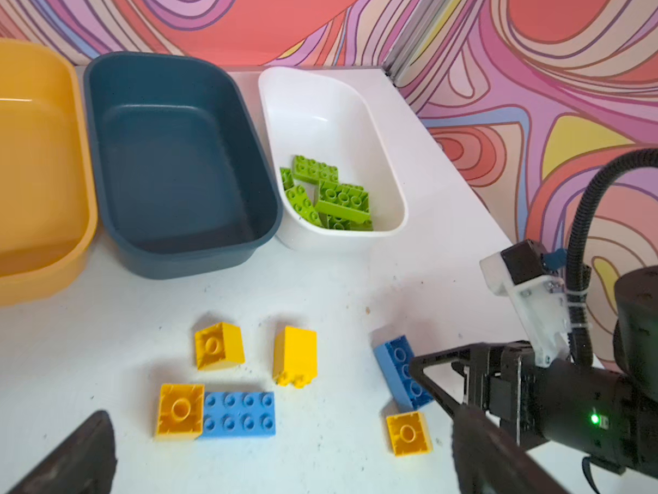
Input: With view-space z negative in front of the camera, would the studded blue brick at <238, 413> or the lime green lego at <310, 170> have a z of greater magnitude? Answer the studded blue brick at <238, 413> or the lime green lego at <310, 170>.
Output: the lime green lego
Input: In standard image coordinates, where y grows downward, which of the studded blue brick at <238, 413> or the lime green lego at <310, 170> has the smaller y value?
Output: the lime green lego
